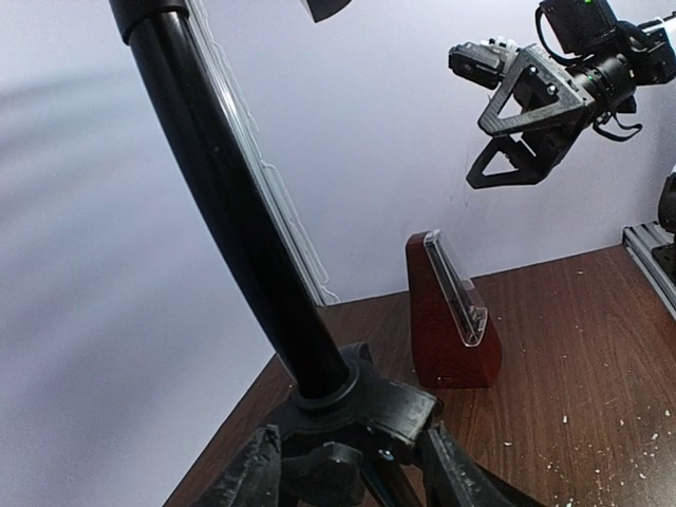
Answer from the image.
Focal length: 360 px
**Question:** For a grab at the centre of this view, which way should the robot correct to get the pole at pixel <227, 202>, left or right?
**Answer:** left

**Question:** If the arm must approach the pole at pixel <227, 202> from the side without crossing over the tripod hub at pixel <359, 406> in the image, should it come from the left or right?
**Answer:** left

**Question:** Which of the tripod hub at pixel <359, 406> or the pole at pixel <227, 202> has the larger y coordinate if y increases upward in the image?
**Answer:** the pole

